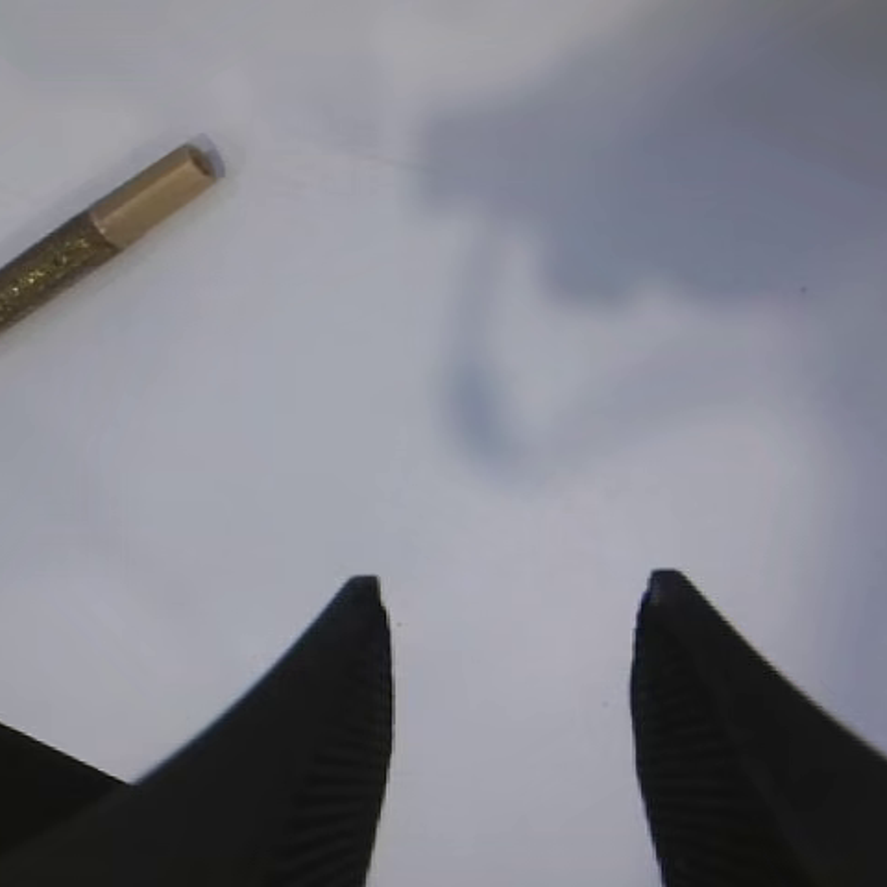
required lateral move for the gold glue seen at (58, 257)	Left.
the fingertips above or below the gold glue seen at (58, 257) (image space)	Below.
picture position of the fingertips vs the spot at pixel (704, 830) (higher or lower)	Higher.
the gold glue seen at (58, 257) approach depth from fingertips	14 cm.
